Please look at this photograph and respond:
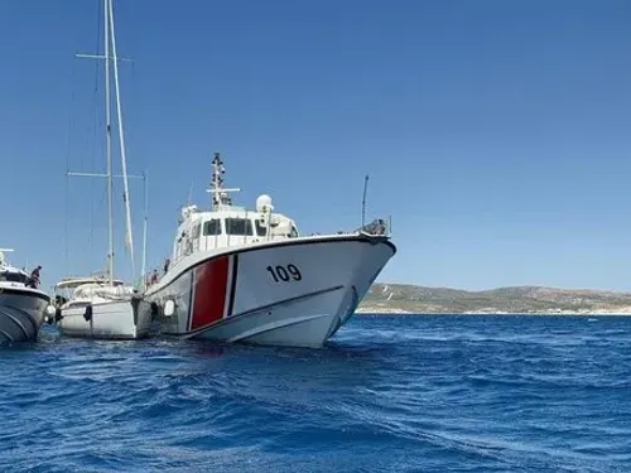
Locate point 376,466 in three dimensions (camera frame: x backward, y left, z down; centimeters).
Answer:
(-828, -69, 259)

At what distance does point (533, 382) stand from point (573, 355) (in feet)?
39.2

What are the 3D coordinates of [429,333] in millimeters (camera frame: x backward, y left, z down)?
(-53790, -8304, 7089)

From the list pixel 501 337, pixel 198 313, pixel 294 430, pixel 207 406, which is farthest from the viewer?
pixel 501 337

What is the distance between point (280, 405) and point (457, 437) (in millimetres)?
3313

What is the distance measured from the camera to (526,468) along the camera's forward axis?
332 inches

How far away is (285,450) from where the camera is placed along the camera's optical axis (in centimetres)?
912

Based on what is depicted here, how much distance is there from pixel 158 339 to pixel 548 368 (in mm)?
17467

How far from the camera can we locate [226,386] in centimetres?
1500

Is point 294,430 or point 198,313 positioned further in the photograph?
point 198,313

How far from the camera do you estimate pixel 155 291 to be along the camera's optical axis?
33.9 m

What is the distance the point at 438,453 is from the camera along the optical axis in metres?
9.03

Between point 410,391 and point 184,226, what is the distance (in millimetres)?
19941

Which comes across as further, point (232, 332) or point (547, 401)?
point (232, 332)

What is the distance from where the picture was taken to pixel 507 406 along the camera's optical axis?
13562 mm

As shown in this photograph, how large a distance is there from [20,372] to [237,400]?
951 centimetres

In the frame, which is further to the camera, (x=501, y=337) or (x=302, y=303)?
(x=501, y=337)

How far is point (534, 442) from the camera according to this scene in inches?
399

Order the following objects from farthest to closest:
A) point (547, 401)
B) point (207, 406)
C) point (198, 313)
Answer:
point (198, 313) > point (547, 401) > point (207, 406)

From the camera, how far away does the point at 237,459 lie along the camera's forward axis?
28.3 ft

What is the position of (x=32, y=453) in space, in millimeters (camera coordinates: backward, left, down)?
(-8893, 3501, 2684)

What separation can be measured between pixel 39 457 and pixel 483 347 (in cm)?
2775

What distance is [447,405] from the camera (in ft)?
44.8
